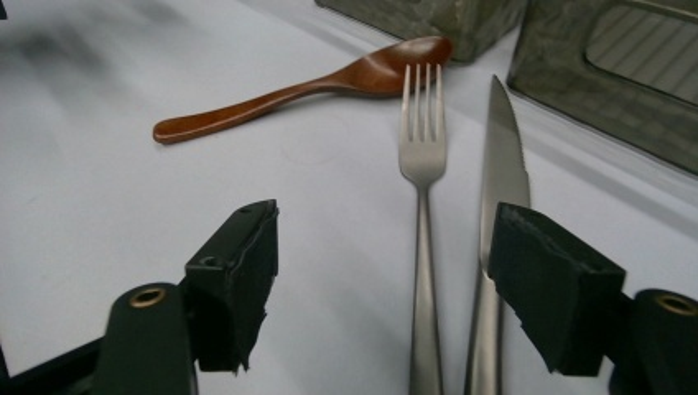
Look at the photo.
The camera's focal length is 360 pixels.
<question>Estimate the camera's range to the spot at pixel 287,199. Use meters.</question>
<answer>Roughly 0.180m.</answer>
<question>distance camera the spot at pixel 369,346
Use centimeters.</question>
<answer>It's 13.6cm away.</answer>
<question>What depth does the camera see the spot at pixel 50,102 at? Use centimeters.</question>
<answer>Looks like 25.6cm.</answer>
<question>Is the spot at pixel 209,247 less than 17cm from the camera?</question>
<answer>Yes.</answer>
